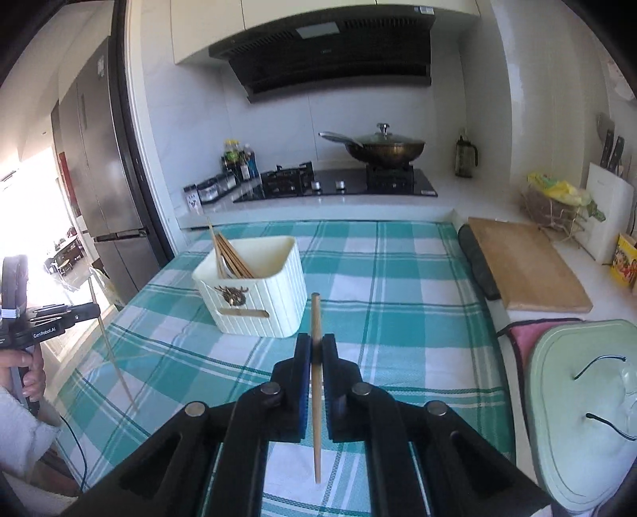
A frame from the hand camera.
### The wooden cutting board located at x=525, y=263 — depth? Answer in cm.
33.2 centimetres

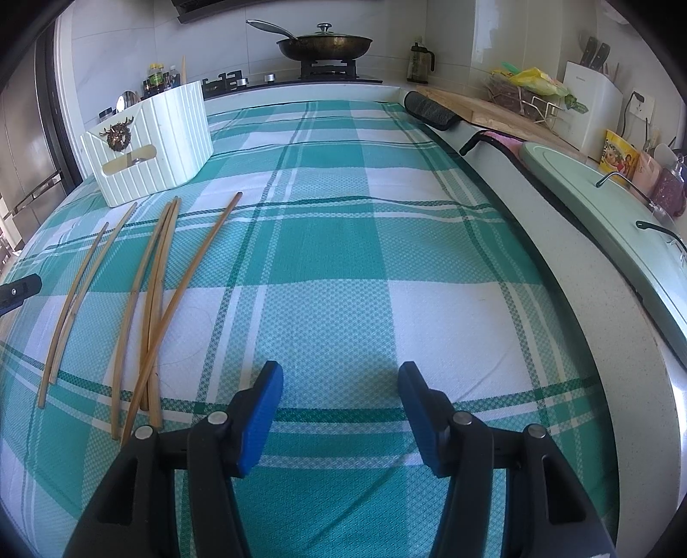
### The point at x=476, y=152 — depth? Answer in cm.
22.9 centimetres

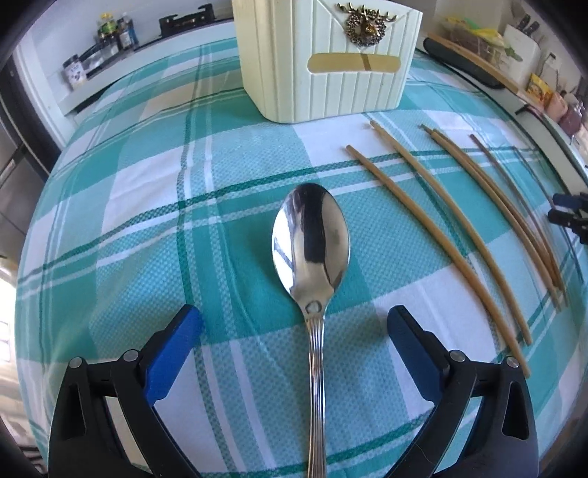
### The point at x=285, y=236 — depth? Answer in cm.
11.5 centimetres

